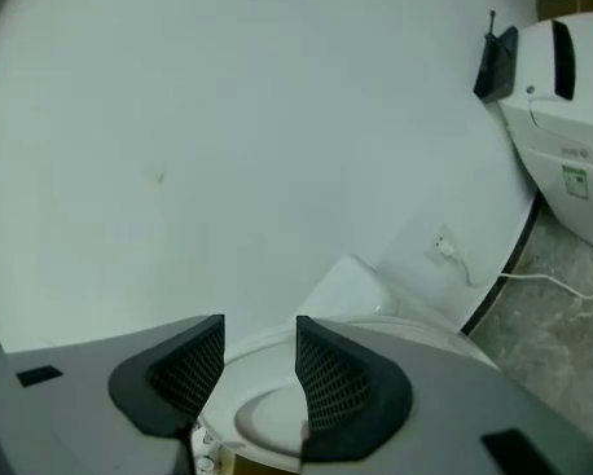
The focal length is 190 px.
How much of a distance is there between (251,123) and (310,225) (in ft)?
0.727

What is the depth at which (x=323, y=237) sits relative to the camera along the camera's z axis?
396 mm

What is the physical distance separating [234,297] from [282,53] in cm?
50.4

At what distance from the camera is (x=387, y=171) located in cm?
37.6

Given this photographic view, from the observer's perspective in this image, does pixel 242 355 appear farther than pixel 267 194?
No

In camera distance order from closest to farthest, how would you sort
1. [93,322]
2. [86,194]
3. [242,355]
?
[242,355] → [86,194] → [93,322]

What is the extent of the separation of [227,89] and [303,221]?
0.288 metres

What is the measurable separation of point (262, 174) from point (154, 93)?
0.893ft

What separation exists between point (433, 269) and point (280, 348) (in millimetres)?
468

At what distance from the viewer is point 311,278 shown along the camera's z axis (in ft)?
1.367

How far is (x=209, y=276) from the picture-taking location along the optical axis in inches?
15.18

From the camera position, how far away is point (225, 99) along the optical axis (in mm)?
285

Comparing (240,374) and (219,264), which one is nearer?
(240,374)

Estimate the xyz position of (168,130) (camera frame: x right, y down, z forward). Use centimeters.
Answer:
(-23.3, -20.3, 28.3)

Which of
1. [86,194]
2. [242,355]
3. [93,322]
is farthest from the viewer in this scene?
[93,322]

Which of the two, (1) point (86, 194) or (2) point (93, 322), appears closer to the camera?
(1) point (86, 194)

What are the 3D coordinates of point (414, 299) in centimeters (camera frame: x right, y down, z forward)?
(31.5, 16.4, 48.6)

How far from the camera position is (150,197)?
0.316 m

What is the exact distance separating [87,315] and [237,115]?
72.6 cm

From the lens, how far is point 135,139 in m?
0.274

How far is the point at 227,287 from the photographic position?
0.399 meters

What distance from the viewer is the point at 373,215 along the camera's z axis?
400 millimetres

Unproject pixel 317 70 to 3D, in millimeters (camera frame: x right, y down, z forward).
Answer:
(52, -306, 294)
